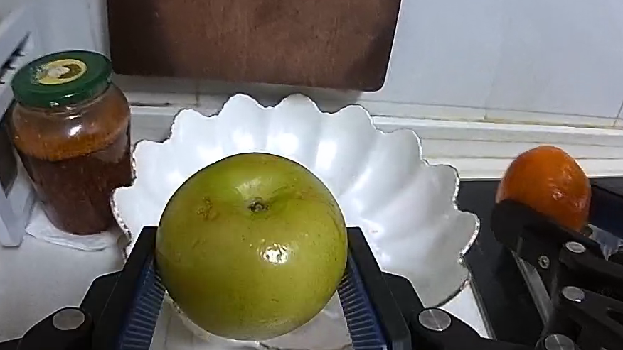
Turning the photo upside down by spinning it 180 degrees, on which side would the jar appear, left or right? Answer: right
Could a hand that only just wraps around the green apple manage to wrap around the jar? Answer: no
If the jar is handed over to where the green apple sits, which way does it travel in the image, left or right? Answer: right
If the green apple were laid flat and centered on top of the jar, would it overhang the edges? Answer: no
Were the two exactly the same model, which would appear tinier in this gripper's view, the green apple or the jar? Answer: the jar
